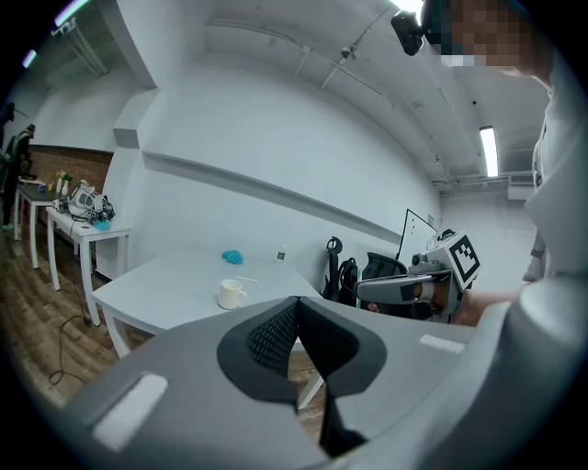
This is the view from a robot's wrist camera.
farther from lens, the mug located at (232, 294) or the spot at pixel (407, 211)	spot at pixel (407, 211)
camera depth of the spot at pixel (407, 190) (m)	2.0
the mug located at (232, 294) / the spot at pixel (314, 278) distance (m)	1.4
the spot at pixel (407, 172) vs the spot at pixel (364, 115) nearer	spot at pixel (364, 115)
spatial distance the spot at pixel (364, 115) to the spot at pixel (208, 212) (m)	2.5
